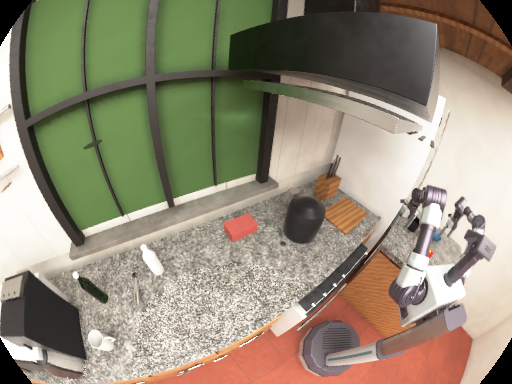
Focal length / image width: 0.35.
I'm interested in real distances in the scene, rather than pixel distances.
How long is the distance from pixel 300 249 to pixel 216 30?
120.6 centimetres

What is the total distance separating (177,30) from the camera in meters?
0.439

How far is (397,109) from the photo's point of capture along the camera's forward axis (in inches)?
34.90

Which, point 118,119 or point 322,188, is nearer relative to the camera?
point 118,119

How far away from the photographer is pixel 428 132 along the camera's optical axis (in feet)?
2.437

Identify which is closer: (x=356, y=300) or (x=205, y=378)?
(x=205, y=378)

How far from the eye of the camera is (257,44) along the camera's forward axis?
1.211ft

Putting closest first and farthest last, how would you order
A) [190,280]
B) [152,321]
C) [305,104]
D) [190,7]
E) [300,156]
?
[190,7] → [152,321] → [190,280] → [305,104] → [300,156]

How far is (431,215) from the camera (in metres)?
0.395

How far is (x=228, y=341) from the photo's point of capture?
55.3 centimetres

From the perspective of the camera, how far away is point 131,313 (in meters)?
0.566

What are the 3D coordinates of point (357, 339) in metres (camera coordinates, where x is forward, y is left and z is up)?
(0.955, -0.859, -1.248)

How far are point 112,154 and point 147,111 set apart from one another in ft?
0.773

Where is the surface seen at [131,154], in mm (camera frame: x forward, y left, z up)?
(623, 536, 161)

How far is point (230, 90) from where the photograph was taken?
28.85 inches

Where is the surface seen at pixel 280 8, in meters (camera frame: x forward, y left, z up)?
(0.521, -0.118, 0.885)

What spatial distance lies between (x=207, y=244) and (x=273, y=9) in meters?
1.339

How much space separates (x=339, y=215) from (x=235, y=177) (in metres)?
0.825

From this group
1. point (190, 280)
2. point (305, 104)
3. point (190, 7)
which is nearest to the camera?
point (190, 7)

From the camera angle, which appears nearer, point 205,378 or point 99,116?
point 99,116

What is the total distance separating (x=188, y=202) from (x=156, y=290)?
0.516m

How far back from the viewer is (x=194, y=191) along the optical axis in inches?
36.67

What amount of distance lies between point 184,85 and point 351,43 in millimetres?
643
